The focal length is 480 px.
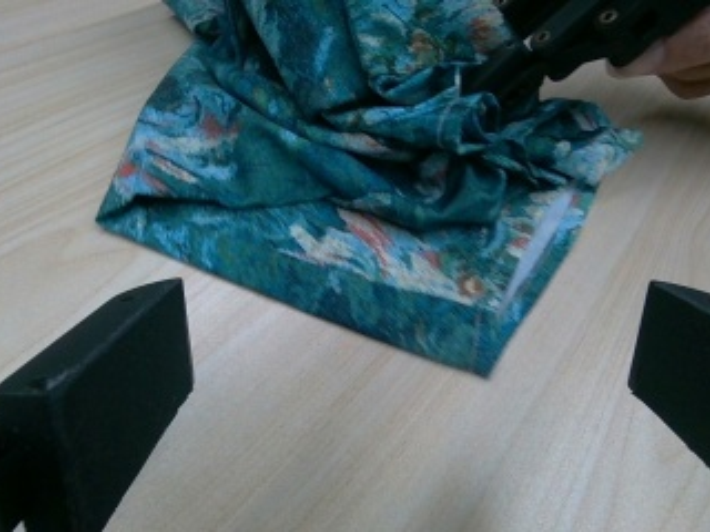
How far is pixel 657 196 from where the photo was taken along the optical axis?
8.06 inches

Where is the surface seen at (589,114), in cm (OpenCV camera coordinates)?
(10.6, -6.9, 21.4)

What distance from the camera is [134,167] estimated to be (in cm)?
17.8

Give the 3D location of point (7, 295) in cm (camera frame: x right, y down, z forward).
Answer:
(-10.6, 0.9, 14.9)

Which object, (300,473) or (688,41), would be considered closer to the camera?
(300,473)

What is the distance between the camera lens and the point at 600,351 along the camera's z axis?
0.16 m

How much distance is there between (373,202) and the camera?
0.18m

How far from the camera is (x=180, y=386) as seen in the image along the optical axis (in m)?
0.08

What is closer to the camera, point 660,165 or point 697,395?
point 697,395

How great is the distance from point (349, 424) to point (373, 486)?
0.058 ft

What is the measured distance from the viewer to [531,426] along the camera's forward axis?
0.14 meters

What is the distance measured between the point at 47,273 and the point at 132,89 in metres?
0.10

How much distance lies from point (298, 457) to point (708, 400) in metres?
0.10

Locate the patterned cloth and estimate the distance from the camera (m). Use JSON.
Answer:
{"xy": [364, 189], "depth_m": 0.180}

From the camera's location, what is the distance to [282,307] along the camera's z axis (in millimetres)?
156

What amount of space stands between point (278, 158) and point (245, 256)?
45 mm

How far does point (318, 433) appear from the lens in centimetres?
13.3

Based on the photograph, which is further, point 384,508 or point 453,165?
point 453,165
